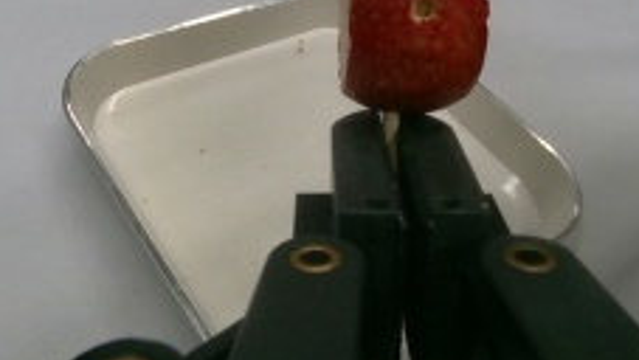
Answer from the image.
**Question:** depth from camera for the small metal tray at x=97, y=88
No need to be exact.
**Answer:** approximately 0.22 meters

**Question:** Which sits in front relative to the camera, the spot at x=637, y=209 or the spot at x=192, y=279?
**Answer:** the spot at x=192, y=279

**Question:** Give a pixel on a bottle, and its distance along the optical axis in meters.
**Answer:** no bottle in this image

